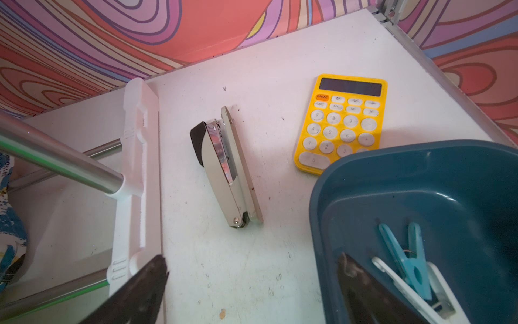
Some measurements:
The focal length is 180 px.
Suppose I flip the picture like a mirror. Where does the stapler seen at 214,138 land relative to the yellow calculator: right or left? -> right
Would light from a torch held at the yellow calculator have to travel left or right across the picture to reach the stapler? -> left
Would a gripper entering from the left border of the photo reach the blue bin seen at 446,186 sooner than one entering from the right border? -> no
